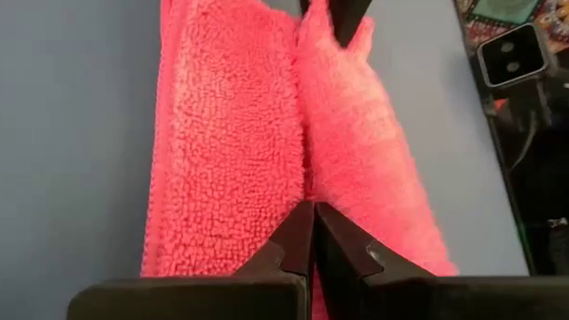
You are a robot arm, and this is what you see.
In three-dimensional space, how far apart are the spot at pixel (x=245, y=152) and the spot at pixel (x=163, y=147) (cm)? 2.9 centimetres.
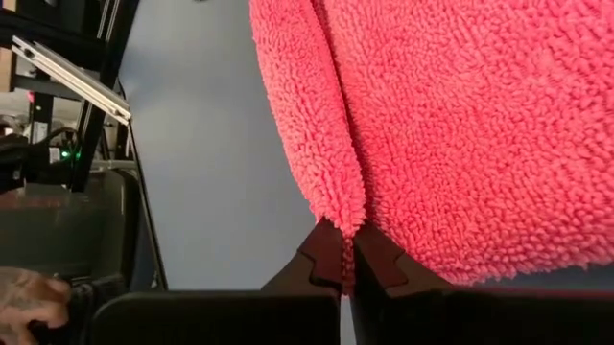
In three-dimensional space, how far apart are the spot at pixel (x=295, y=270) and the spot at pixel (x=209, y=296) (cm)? 3.2 centimetres.
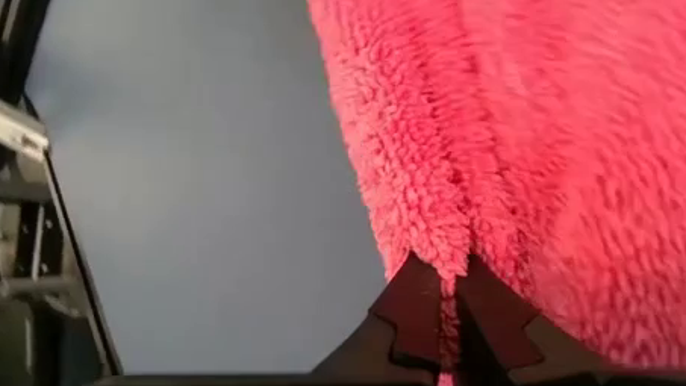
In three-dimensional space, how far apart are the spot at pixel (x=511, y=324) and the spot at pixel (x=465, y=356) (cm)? 1.3 centimetres.
